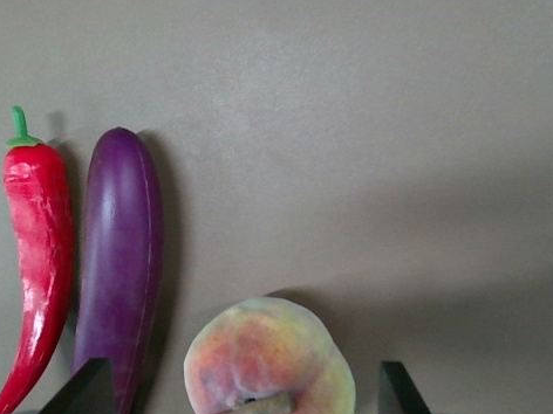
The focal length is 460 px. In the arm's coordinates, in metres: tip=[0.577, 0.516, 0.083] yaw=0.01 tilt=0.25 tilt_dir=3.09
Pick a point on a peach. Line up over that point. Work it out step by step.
Peach: pixel (268, 386)
Spot straight below the gripper: (268, 343)
Offset right in the image ≈ 0.001 m
Offset up in the image ≈ -0.016 m
Image right, in the arm's axes = (cos(yaw), sin(yaw)) = (cos(0.01), sin(0.01)) = (1.000, 0.010)
Image up, in the arm's axes = (-sin(yaw), cos(yaw)) = (-0.010, 1.000)
Move = offset right × image right + offset up × image up = 0.001 × (1.000, 0.010) + (-0.016) × (-0.010, 1.000) = (0.001, -0.016) m
New position = tip + move = (0.577, 0.516) + (0.001, -0.016) = (0.578, 0.500) m
Length of the move = √(0.001² + (-0.016)²) = 0.016 m
Lined up before moving (within 0.02 m)? 0.016 < 0.02, so yes
